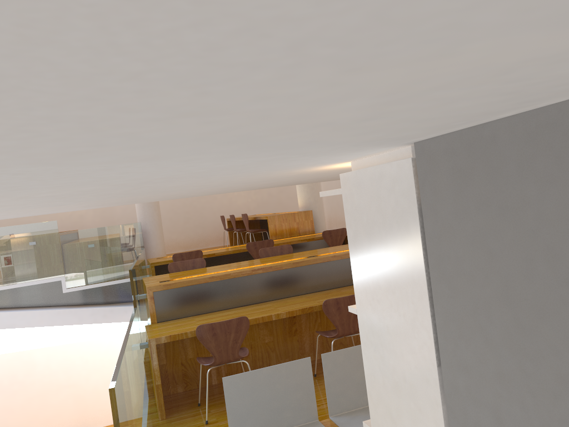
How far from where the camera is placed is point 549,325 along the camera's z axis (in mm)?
717

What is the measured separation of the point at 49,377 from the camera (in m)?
10.0

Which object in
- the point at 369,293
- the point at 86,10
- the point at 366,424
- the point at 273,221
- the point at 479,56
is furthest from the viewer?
the point at 273,221

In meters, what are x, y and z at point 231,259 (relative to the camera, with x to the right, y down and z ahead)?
(-0.81, 0.70, 7.50)

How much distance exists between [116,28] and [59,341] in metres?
11.3

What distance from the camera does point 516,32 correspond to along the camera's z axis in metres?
0.31

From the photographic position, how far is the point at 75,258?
6.78 meters

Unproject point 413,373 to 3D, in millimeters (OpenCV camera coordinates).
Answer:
(287, 356, 1098)

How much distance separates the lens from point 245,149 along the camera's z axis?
73cm

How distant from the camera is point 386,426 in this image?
1254 millimetres

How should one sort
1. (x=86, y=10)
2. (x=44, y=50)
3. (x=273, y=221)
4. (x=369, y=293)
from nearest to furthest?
(x=86, y=10) < (x=44, y=50) < (x=369, y=293) < (x=273, y=221)

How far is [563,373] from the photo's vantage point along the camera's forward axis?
0.71 metres

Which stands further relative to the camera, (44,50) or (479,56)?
(479,56)

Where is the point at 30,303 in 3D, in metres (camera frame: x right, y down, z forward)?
(-3.48, 1.23, 6.76)

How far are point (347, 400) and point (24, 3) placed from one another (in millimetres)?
2640

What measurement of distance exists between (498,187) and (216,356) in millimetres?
3046

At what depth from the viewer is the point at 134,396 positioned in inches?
116

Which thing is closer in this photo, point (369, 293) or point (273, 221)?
point (369, 293)

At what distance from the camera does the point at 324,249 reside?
5.25 metres

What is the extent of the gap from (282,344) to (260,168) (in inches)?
139

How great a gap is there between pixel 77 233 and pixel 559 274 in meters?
6.92

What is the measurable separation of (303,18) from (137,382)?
3383 mm

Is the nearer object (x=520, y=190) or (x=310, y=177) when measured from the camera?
(x=520, y=190)
